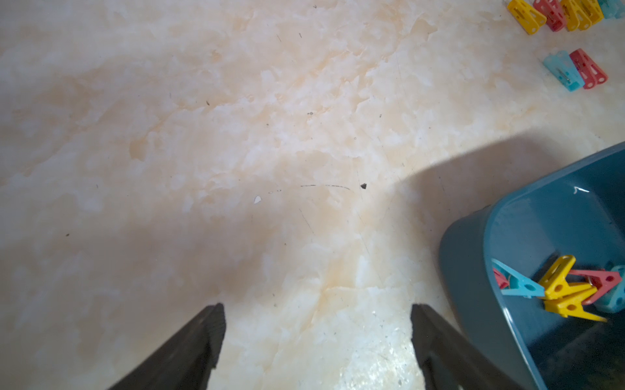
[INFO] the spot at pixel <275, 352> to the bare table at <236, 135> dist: 172 millimetres
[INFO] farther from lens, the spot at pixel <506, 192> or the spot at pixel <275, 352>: the spot at pixel <506, 192>
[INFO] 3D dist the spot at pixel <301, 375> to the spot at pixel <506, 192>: 263 millimetres
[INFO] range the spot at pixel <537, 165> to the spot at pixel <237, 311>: 349 millimetres
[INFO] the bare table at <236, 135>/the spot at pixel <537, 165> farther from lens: the spot at pixel <537, 165>
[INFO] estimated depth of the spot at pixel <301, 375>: 164 millimetres
